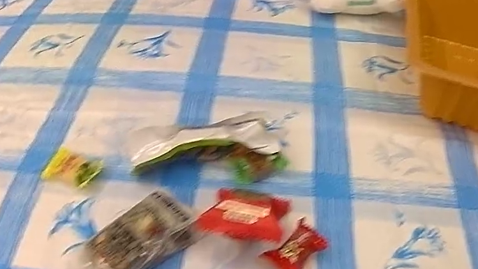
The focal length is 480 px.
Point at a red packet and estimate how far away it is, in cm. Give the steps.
Pixel: (241, 213)
Edges: (206, 209), (282, 224)
Size in pixels = sqrt((282 - 206)^2 + (224 - 209)^2) = 77 px
Actual size ≈ 4.8 cm
Distance from the camera = focal length * actual size / size in pixels = 480 * 4.8 / 77 = 29.9 cm
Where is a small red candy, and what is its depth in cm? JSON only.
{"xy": [295, 248], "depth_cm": 30.5}
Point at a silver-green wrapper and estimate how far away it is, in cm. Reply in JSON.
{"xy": [207, 142], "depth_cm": 34.6}
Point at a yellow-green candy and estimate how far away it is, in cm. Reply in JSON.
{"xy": [73, 167], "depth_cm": 33.2}
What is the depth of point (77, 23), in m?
0.474
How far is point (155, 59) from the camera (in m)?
0.441
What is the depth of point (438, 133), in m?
0.422
